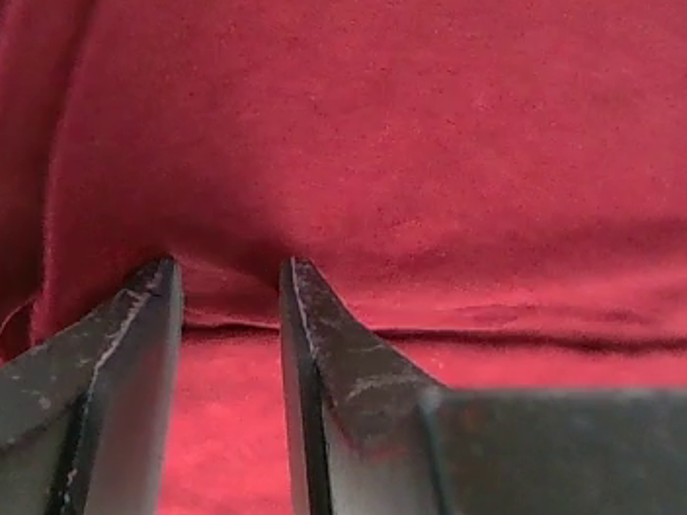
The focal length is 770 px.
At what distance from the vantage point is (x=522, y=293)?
0.196m

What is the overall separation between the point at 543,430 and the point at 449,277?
14.6 cm

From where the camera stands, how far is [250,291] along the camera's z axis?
0.534 feet

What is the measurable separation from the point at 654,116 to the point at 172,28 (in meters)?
0.115

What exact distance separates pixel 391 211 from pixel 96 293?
6.2 cm

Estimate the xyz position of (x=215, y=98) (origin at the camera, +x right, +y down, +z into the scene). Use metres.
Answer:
(-0.022, -0.027, 0.127)

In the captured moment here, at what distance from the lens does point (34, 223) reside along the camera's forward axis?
0.129 m

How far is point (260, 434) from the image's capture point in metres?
0.205

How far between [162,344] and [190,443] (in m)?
0.077

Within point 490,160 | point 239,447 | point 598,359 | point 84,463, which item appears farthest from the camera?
point 598,359

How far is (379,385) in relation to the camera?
0.281 feet

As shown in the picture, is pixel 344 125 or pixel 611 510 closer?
pixel 611 510

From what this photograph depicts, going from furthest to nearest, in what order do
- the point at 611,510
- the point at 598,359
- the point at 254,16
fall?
the point at 598,359, the point at 254,16, the point at 611,510

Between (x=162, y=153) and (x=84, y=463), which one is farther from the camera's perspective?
(x=162, y=153)

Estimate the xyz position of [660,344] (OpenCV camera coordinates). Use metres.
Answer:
(0.097, 0.026, 0.252)

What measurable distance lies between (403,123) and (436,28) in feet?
0.065

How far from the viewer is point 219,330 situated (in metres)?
0.169

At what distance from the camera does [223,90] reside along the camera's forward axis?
0.415 ft

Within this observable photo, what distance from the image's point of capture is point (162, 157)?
13.2 cm

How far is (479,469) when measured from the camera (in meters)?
0.034

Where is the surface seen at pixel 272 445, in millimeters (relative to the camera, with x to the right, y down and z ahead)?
(-20, 51, 212)

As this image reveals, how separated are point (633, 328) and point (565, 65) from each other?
11.2cm

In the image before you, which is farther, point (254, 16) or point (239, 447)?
point (239, 447)
